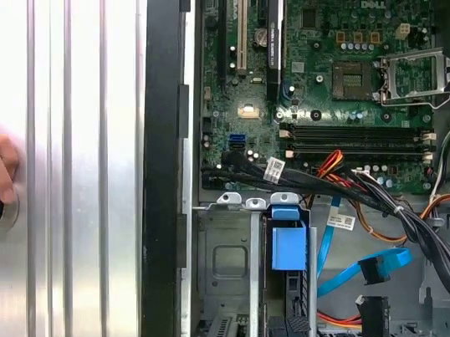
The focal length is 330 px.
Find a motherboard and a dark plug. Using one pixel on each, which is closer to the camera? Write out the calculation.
Motherboard: pixel (334, 92), depth ~ 34.8 cm
Dark plug: pixel (374, 317), depth ~ 18.7 cm
Compare the depths: 18.7 < 34.8
Closer to the camera: dark plug
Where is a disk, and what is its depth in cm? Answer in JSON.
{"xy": [290, 247], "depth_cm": 20.5}
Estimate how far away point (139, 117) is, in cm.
36.5
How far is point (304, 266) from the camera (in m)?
0.21
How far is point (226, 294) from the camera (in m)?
0.36
